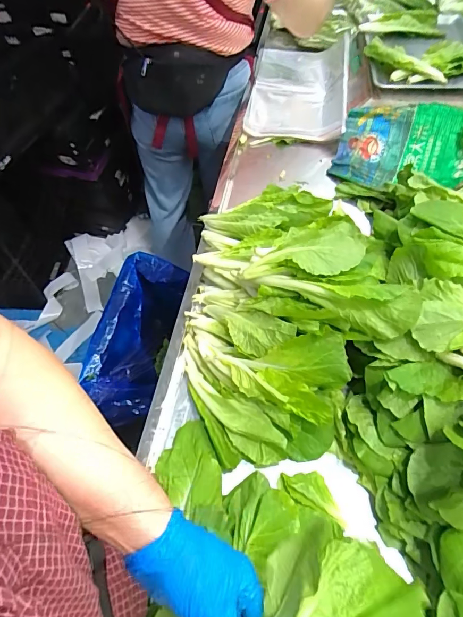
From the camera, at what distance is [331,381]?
0.502 metres

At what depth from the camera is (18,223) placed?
1761 millimetres

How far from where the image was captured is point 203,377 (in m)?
0.593

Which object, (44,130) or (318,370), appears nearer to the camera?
(318,370)

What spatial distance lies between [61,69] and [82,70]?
0.256 ft

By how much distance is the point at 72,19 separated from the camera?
1.261m

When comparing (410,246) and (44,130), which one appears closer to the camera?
(410,246)

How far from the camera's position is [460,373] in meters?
0.440

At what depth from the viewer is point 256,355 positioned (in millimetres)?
533

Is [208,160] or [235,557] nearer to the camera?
[235,557]

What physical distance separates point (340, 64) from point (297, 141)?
289 millimetres

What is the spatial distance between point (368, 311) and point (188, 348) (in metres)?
0.275

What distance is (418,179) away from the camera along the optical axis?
25.64 inches

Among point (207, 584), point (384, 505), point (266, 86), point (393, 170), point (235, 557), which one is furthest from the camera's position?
point (266, 86)

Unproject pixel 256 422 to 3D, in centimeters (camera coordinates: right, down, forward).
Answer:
(3.3, 14.9, 52.3)

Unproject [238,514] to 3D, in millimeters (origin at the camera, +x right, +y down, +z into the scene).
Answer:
(8, 234, 460)

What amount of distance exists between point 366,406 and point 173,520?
0.295 meters

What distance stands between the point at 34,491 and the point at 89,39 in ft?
4.890

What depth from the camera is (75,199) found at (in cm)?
169.0

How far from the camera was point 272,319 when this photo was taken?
0.527 meters

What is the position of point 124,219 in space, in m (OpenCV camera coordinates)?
(-0.485, -0.406, 1.778)

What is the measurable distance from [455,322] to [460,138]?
51.2 centimetres

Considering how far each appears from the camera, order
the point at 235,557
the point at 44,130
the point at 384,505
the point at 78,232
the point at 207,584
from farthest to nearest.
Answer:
the point at 78,232 > the point at 44,130 > the point at 384,505 > the point at 235,557 > the point at 207,584
